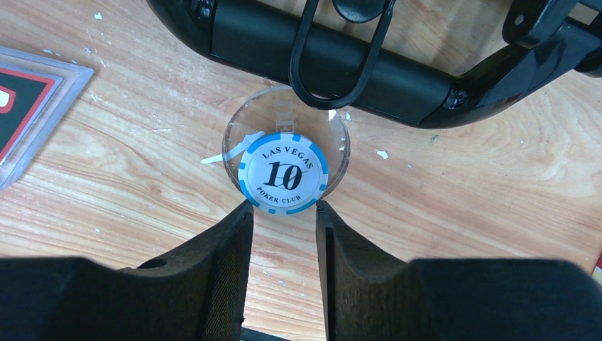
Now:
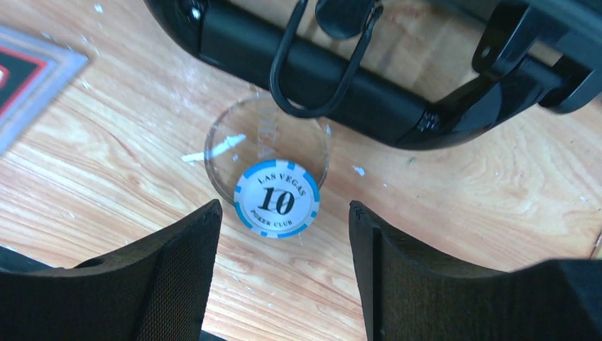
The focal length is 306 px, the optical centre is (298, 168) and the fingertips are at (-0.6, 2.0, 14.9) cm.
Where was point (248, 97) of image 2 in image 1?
[263, 91]
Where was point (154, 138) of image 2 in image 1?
[171, 145]
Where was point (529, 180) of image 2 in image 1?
[555, 144]
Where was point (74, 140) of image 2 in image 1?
[90, 155]
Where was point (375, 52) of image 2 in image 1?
[391, 30]
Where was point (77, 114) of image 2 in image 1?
[89, 128]
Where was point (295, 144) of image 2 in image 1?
[315, 134]
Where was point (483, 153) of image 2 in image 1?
[508, 122]
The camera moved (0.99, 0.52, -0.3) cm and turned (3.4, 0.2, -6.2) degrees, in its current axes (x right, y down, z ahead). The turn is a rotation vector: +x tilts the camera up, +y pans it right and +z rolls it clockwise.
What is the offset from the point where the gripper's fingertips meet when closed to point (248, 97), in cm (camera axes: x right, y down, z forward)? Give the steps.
Same point in image 1: (263, 91)
Lens distortion: small
Without the rotation = (263, 91) rotated by (-3.4, -0.2, 6.2) degrees = (270, 107)
Shift in x = 270 − 248 = 22 px
Pixels from centre = 270 − 298 = -28 px
Depth = (focal length × move right − pixels from centre × move ahead) ÷ shift = (306 × 0.99 − (-28) × (-0.3)) ÷ 22 = (302.94 − 8.4) ÷ 22 = 294.54 ÷ 22 = 13.4 cm
Right of the camera = (x − centre x) × depth ÷ focal length = (248 − 298) × 13.4 ÷ 306 = -2.2 cm
Down from the camera = (y − centre y) × depth ÷ focal length = (97 − 168) × 13.4 ÷ 306 = -3.1 cm
Offset = (right, down, depth) − fingertips = (-2.2, -3.1, 13.4) − (-0.6, 2.0, 14.9) = (-1.6, -5.1, -1.5) cm
Between the fingers? no
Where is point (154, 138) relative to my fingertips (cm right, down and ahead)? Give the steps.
Same point in image 1: (171, 145)
Lens distortion: small
Without the rotation = (171, 145) rotated by (-3.4, -0.2, 6.2) degrees = (173, 150)
Shift in x = 173 − 154 = 19 px
Pixels from centre = 173 − 298 = -125 px
Depth = (focal length × move right − pixels from centre × move ahead) ÷ shift = (306 × 0.99 − (-125) × (-0.3)) ÷ 19 = (302.94 − 37.5) ÷ 19 = 265.44 ÷ 19 = 14.0 cm
Right of the camera = (x − centre x) × depth ÷ focal length = (154 − 298) × 14.0 ÷ 306 = -6.6 cm
Down from the camera = (y − centre y) × depth ÷ focal length = (138 − 168) × 14.0 ÷ 306 = -1.4 cm
Offset = (right, down, depth) − fingertips = (-6.6, -1.4, 14.0) − (-0.6, 2.0, 14.9) = (-6.0, -3.4, -0.9) cm
Between the fingers? no
